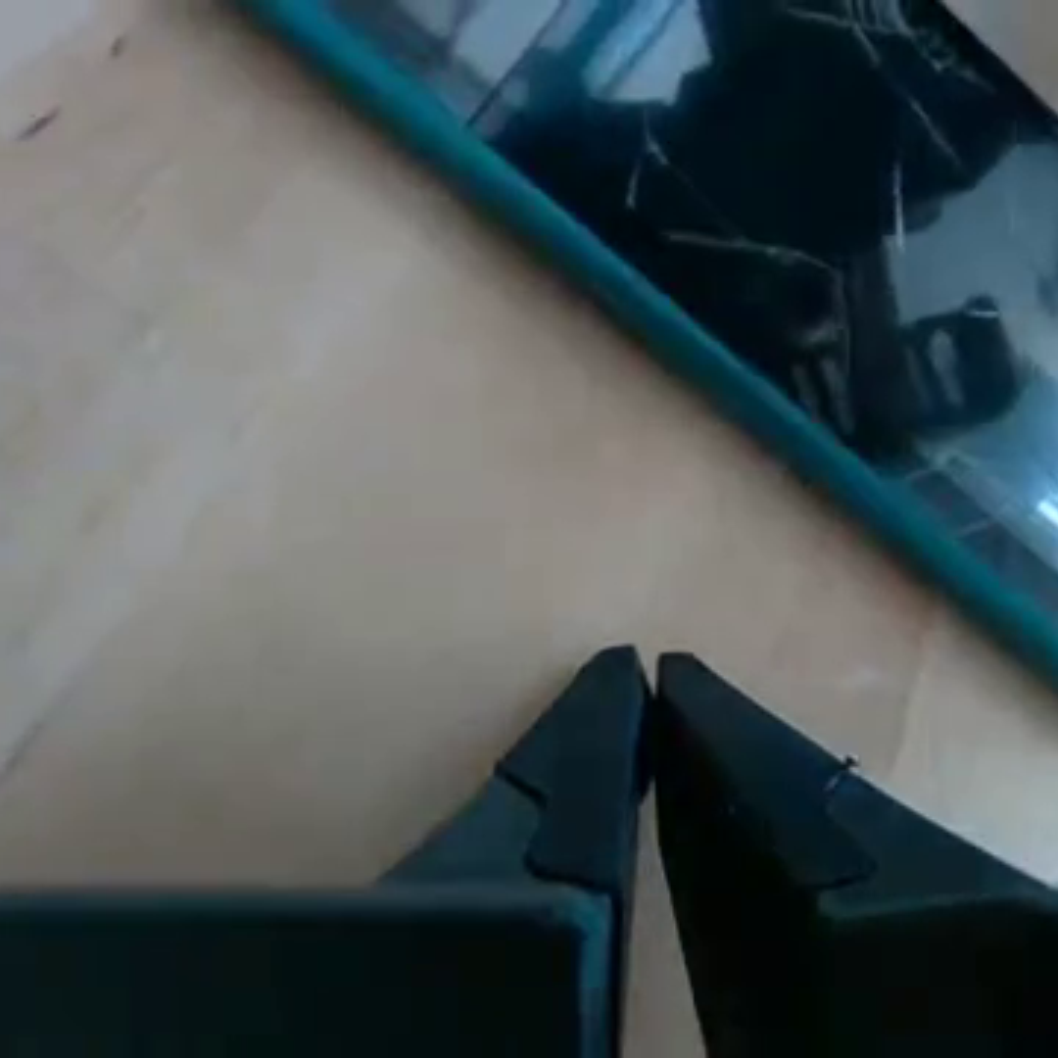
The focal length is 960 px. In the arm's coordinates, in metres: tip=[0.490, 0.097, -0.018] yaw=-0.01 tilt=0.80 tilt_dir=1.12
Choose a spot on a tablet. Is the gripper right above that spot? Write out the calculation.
Tablet: pixel (847, 327)
Going straight down, the gripper lands at: (645, 704)
Offset right in the image ~ 0.032 m
Offset up in the image ~ 0.055 m
Image right, in the arm's axes = (cos(yaw), sin(yaw)) = (cos(-0.01), sin(-0.01)) = (1.000, -0.010)
Image up, in the arm's axes = (-sin(yaw), cos(yaw)) = (0.010, 1.000)
Move = offset right * image right + offset up * image up = 0.032 * (1.000, -0.010) + 0.055 * (0.010, 1.000) = (0.033, 0.055) m
Goal = tip + move = (0.490, 0.097) + (0.033, 0.055) = (0.523, 0.152) m
Distance to move = sqrt(0.033**2 + 0.055**2) = 0.064 m
Lined up (within 0.02 m)? 0.064 >= 0.02, so no
